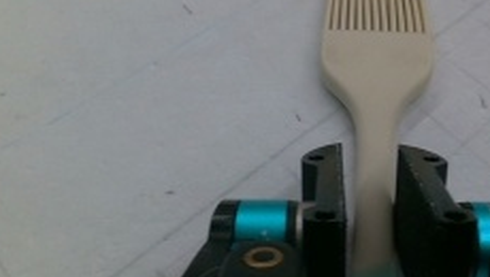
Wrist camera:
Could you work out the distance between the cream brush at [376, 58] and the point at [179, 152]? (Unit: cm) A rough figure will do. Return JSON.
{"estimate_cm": 6}
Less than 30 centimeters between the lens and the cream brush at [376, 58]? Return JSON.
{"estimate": true}
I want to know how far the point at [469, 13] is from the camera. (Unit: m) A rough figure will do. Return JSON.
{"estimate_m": 0.14}
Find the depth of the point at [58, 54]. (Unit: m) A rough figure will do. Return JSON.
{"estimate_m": 0.15}
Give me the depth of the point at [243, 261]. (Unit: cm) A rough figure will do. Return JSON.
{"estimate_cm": 7}
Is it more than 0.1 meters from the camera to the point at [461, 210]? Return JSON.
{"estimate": false}
